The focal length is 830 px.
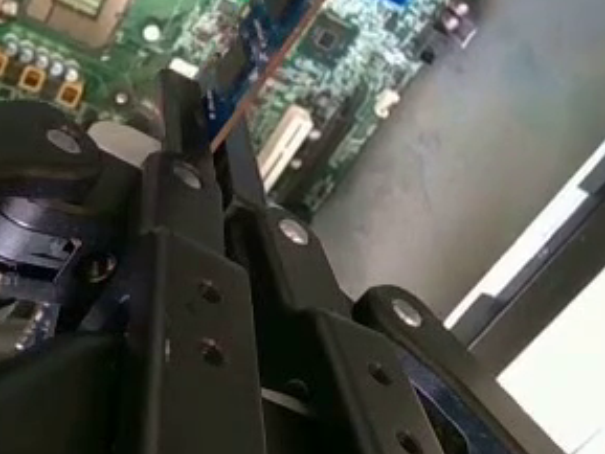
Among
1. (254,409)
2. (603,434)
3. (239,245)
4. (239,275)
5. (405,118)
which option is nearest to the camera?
(254,409)

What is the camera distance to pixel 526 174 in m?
0.314

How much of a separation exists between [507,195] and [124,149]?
21.4cm

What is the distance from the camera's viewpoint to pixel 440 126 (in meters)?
0.373

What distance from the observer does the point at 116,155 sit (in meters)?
0.128

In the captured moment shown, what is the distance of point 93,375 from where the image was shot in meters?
0.081

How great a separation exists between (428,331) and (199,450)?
57 mm

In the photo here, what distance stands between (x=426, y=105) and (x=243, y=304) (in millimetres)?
304

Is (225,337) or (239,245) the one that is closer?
(225,337)

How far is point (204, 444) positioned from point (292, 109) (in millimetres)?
330

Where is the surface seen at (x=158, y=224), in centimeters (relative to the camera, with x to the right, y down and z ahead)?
(-1.9, 0.0, 10.7)

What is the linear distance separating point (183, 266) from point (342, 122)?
312 mm

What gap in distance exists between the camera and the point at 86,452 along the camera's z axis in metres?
0.073

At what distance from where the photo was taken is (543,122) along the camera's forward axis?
316 millimetres

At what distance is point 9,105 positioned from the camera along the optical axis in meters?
0.110

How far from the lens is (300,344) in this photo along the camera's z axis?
0.336 feet

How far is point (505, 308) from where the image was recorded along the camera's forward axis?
0.920ft

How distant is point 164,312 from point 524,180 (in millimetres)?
248

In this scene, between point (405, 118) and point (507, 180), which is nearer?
point (507, 180)

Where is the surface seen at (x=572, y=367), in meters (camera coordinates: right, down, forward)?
(0.167, 0.087, 0.565)

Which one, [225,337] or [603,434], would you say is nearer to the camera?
[225,337]

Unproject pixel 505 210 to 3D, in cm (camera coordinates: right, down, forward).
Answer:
(7.3, -0.7, 31.8)

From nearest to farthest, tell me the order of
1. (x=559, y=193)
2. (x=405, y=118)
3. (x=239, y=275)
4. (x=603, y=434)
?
(x=239, y=275)
(x=559, y=193)
(x=405, y=118)
(x=603, y=434)
